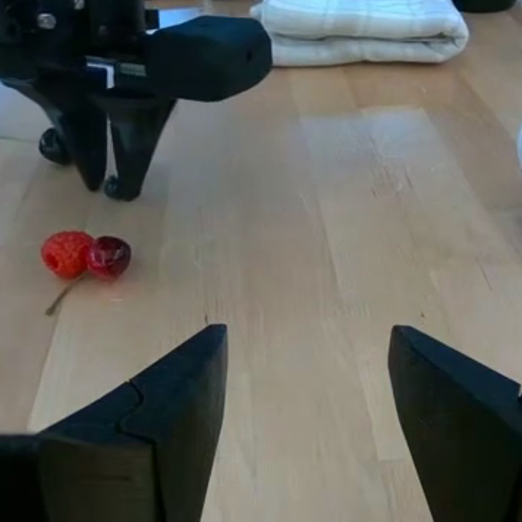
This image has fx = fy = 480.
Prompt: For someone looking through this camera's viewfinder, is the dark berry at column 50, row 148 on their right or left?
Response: Left.

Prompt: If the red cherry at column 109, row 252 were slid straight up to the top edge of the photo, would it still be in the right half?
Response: No.

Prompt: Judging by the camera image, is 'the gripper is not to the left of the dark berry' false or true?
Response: True.

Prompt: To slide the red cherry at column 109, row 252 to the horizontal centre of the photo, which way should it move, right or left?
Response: Right.

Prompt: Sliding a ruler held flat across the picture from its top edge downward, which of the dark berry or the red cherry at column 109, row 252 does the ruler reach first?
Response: The dark berry.

